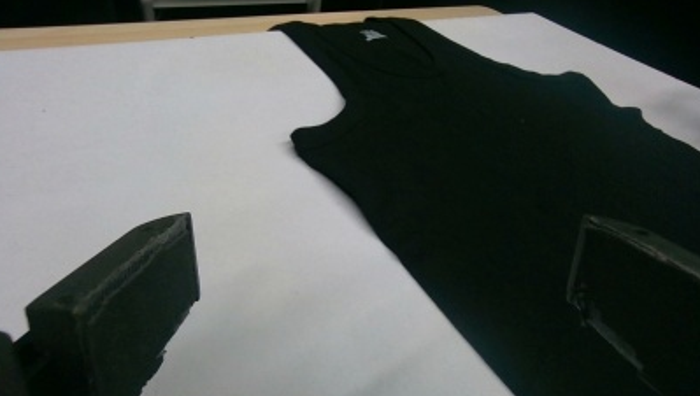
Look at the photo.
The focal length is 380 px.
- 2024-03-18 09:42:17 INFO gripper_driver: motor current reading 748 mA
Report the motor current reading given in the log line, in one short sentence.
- The motor current reading is 748 mA.
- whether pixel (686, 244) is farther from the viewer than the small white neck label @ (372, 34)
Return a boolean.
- False
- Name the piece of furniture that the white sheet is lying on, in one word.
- Table
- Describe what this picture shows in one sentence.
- A dark sleeveless garment lies spread out on a white surface with a wooden edge behind it, while two dark gripper fingers reach in from the bottom corners.
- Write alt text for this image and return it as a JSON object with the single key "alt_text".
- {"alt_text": "A black sleeveless top laid flat on a white surface, with two dark gripper fingers in the foreground."}
